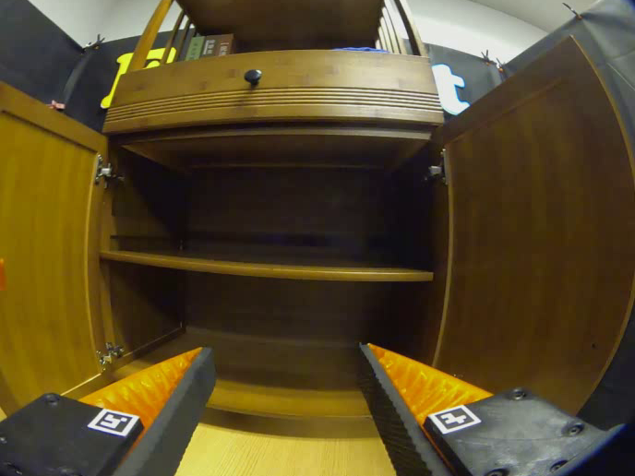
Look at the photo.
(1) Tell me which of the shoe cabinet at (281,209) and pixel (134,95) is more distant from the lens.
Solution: The shoe cabinet at (281,209) is more distant.
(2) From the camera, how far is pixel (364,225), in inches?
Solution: Its depth is about 30.4 in.
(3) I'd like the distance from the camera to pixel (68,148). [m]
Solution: I'd say 0.301 m.
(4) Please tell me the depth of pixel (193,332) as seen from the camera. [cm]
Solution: Somewhere near 78.2 cm.
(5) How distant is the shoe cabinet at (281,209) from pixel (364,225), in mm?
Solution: 224 mm or so.
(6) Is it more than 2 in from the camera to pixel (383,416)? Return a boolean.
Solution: True
